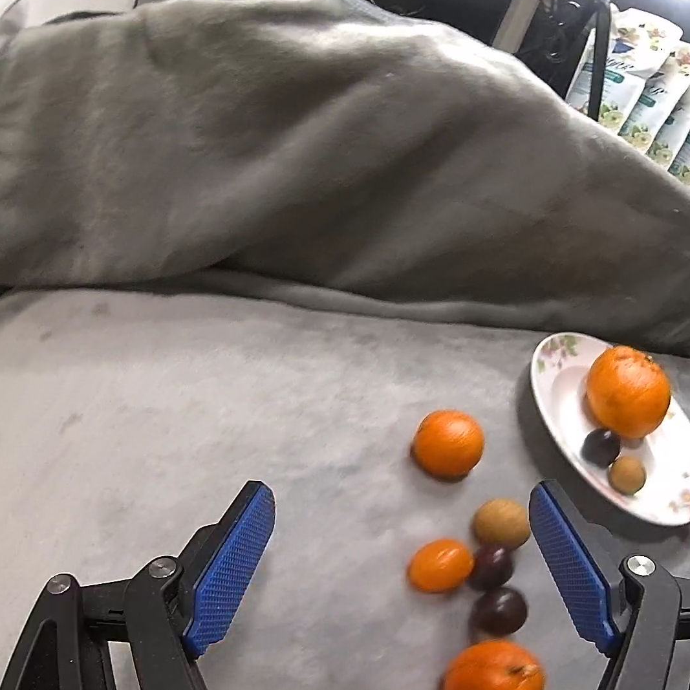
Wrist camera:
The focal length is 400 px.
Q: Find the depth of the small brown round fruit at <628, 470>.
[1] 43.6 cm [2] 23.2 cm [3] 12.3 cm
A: 2
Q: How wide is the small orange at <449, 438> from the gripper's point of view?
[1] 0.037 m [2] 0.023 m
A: 1
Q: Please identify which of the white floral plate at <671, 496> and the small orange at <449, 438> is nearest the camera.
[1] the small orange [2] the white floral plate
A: 1
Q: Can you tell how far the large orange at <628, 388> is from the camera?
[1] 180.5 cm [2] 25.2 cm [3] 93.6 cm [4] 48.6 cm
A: 2
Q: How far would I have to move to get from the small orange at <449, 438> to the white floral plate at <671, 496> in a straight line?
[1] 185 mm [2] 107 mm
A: 1
